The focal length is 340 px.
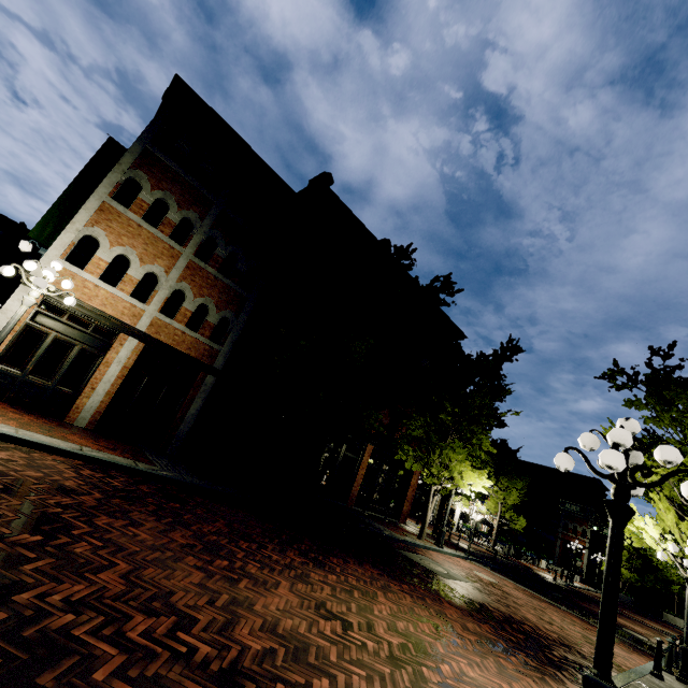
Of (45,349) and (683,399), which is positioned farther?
(683,399)

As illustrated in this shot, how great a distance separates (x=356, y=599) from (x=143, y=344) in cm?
1025

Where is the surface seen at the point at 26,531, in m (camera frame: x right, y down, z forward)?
(-3.64, 2.15, 3.95)

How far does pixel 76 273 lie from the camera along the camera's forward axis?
10.6 metres

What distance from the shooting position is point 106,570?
12.6ft

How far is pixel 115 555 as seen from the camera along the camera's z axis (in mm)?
4227

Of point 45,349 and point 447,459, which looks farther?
point 447,459

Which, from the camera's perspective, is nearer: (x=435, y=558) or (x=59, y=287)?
(x=59, y=287)

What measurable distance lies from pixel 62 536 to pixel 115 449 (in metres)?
6.06

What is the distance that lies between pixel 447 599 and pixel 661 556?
7.52 metres

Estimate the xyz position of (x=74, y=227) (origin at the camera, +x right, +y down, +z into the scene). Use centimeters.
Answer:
(-821, -355, 1048)

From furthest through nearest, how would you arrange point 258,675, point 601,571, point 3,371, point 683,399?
point 601,571 > point 683,399 > point 3,371 > point 258,675

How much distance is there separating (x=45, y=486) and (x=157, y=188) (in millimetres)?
10388

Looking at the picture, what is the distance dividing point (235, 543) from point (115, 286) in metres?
9.41

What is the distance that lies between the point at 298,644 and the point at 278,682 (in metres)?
0.80

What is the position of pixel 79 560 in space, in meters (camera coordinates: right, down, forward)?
(-2.93, 2.39, 3.80)

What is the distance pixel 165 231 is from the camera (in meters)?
12.3

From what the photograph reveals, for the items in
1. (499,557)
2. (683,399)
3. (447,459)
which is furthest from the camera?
(499,557)

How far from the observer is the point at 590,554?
1731 inches

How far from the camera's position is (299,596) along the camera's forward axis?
5227mm

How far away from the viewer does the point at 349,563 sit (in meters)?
8.16

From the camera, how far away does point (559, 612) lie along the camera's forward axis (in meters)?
13.6

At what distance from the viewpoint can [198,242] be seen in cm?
1293
